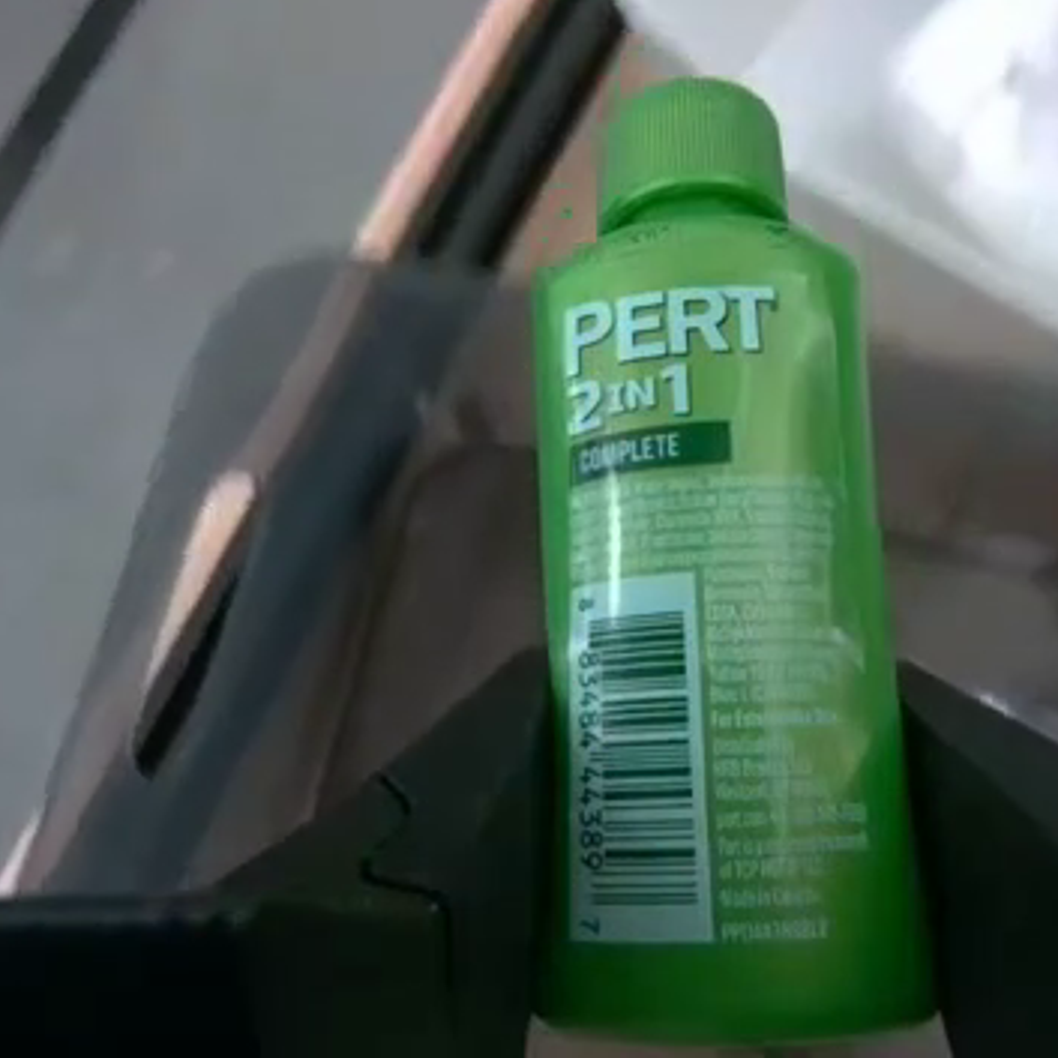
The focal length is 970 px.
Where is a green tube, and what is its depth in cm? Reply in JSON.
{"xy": [735, 924], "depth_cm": 7.5}
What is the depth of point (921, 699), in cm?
9.2
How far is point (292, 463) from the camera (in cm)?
18.8
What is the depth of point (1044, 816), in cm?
6.9
